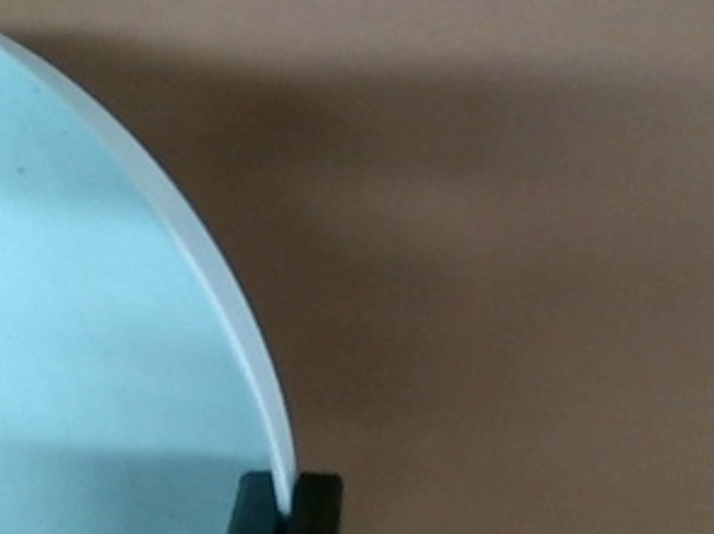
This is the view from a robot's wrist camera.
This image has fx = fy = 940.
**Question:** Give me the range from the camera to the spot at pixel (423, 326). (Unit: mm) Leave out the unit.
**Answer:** 290

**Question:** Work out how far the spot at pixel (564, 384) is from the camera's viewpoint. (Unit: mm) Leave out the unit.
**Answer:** 296

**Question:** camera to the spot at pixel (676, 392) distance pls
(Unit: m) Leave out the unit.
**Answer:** 0.296

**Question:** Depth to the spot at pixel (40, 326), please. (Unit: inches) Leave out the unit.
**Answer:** 6.9

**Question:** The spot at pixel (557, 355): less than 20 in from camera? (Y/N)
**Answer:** Y.

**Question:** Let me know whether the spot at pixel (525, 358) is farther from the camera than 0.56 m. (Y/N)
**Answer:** N.

